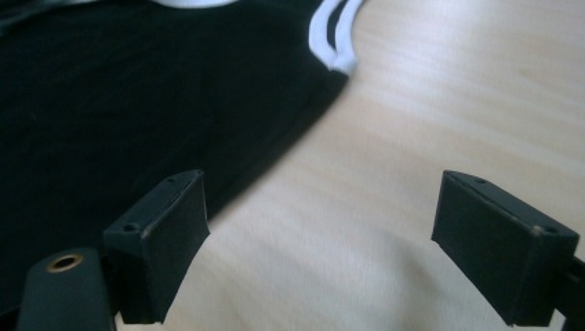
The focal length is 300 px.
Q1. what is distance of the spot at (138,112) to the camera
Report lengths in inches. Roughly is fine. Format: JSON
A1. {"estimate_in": 6}

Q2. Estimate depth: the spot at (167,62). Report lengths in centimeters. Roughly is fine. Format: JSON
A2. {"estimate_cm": 19}

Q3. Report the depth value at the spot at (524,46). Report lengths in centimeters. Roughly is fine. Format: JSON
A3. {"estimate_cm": 19}

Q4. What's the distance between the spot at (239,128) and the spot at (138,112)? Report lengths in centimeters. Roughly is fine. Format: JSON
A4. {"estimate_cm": 6}

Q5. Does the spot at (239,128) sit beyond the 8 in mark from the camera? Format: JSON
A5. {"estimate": false}

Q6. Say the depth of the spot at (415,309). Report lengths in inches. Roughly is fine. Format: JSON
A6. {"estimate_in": 4}

